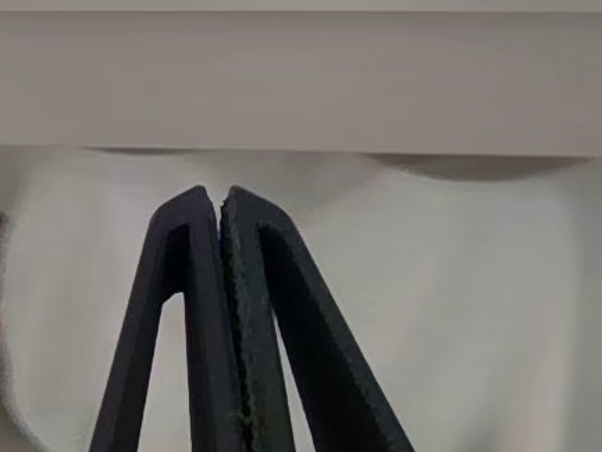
1. Which is at less depth: point (579, 111) or point (517, 175)? Answer in JSON.
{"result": "point (579, 111)"}
2. Check whether the distance from the camera to point (574, 335) exceeds 10 inches. Answer in JSON.
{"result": true}
3. How much larger is the depth of point (584, 180) than that of point (599, 35)? (in inches) Answer in JSON.
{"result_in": 7.7}
4. what's the real distance point (599, 373) to point (579, 111)
(in inches) Answer in JSON.
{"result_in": 13.2}
5. How far away does point (599, 373) sit from the point where this was shot? (in inches) Answer in JSON.
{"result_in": 31.2}
6. Please give distance of point (517, 175) from point (490, 302). (in inches) Answer in JSON.
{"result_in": 4.2}
7. What distance separates point (490, 302) from the camera? (in inches) Answer in JSON.
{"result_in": 28.5}
8. How far apart, point to point, are point (599, 35) and point (584, 180)? (in inches) Answer in JSON.
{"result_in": 8.3}
